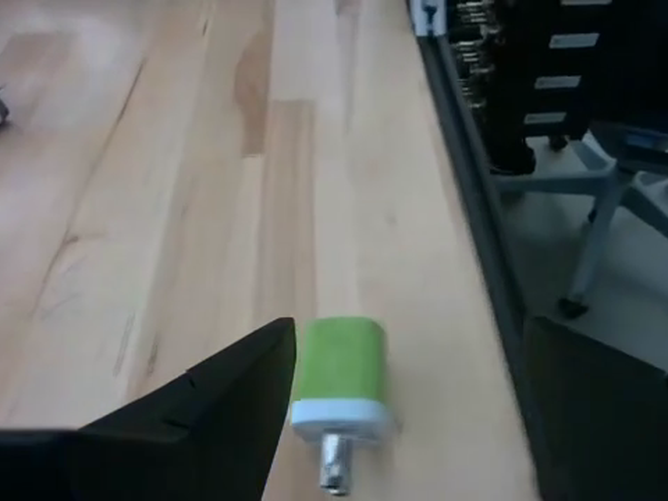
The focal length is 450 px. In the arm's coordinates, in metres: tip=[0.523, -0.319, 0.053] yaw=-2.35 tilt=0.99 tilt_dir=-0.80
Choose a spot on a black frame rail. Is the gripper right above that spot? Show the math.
Black frame rail: at (471, 209)
Spot straight below the gripper: (395, 413)
Error right in the image ~ 0.039 m
Error up in the image ~ 0.096 m
Image right, in the arm's axes = (cos(yaw), sin(yaw)) = (cos(-2.35), sin(-2.35)) = (-0.703, -0.711)
Image up, in the arm's axes = (-sin(yaw), cos(yaw)) = (0.711, -0.703)
Move = error right * image right + error up * image up = 0.039 * (-0.703, -0.711) + 0.096 * (0.711, -0.703) = (0.041, -0.095) m
Target = tip + move = (0.523, -0.319) + (0.041, -0.095) = (0.564, -0.414) m
Distance to move = sqrt(0.041**2 + (-0.095)**2) = 0.103 m
Lined up (within 0.02 m)? 0.103 >= 0.02, so no
